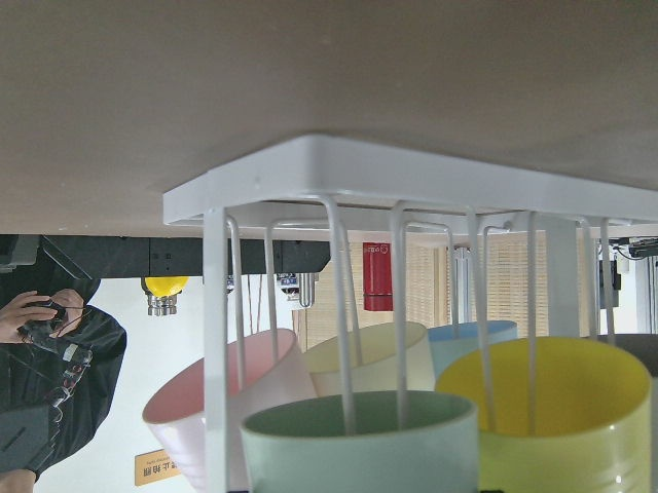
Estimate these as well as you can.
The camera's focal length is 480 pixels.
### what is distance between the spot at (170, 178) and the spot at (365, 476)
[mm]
124mm

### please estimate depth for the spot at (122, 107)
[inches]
4in

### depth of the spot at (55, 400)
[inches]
41in

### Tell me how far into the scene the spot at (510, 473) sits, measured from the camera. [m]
0.16m

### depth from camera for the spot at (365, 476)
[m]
0.12m

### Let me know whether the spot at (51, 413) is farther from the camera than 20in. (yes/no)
yes

